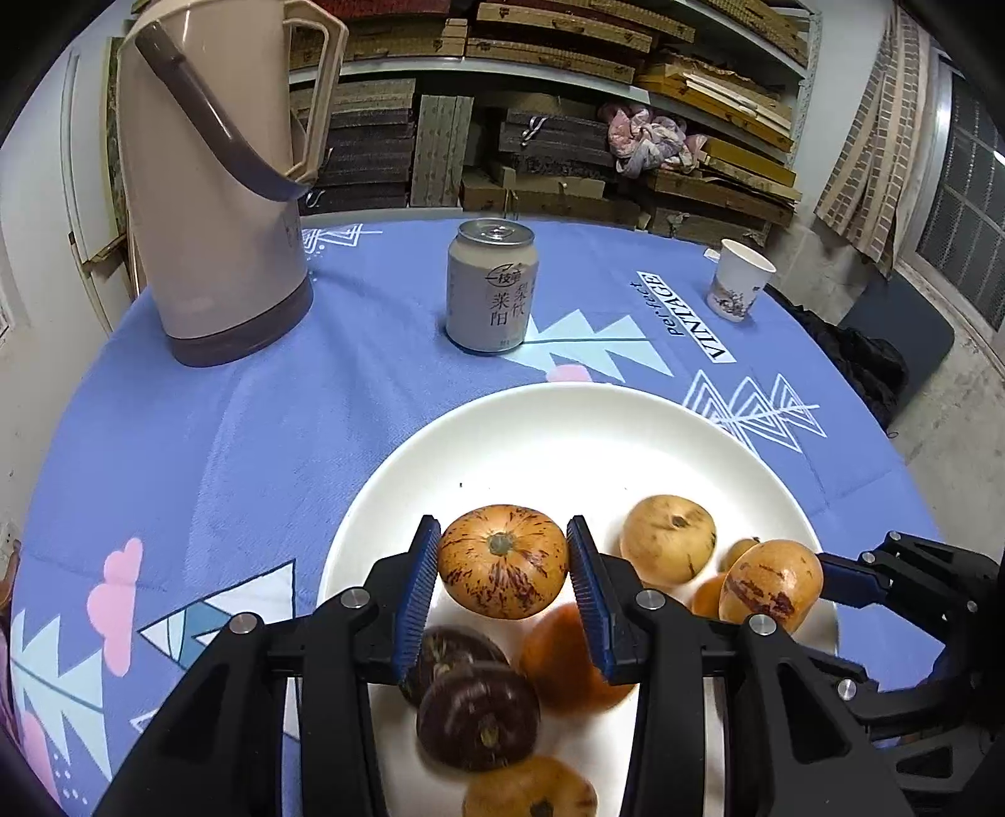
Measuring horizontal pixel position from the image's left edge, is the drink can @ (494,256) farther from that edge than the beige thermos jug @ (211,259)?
yes
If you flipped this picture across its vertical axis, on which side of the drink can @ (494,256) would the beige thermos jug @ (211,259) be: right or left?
right
